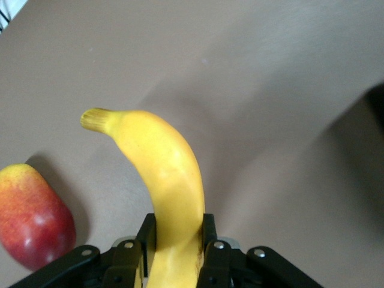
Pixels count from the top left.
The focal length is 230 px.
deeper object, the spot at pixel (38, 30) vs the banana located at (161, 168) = spot at pixel (38, 30)
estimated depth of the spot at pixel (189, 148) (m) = 0.15
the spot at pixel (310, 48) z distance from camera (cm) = 25
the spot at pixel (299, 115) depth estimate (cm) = 25
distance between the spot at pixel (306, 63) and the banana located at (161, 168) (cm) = 21
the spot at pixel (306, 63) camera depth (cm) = 25
